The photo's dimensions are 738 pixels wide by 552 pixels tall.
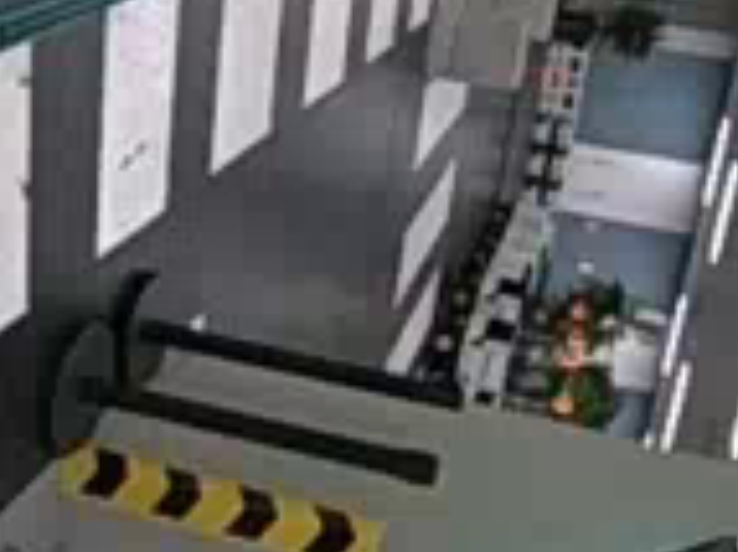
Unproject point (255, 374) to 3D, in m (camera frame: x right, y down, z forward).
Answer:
(-0.341, 0.288, 3.322)

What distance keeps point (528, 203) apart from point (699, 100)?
2520 mm

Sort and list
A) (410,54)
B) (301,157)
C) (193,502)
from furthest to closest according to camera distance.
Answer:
(410,54)
(301,157)
(193,502)

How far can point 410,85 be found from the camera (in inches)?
243.58

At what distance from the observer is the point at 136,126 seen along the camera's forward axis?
107.18 inches

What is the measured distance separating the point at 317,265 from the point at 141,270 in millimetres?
2050

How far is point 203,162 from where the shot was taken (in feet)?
10.651

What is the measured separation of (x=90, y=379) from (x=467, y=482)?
0.986 metres

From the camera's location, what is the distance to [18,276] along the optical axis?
7.553ft

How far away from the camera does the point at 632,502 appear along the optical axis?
2918 mm

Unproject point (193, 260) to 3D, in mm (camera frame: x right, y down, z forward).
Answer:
(-529, -48, 3334)

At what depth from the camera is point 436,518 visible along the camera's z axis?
108.10 inches

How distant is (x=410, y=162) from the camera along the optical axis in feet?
22.078

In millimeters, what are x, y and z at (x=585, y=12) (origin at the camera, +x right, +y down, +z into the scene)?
(2697, -3318, 14102)

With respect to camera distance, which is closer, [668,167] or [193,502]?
[193,502]

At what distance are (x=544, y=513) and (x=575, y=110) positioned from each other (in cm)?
1224.2

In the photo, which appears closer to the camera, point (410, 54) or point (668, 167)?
point (410, 54)

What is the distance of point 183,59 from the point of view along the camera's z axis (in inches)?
115.20

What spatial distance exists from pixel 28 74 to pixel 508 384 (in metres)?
8.954

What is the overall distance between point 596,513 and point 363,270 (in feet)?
10.756

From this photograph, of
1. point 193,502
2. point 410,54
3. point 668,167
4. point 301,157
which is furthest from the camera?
point 668,167

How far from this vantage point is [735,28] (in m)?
13.924
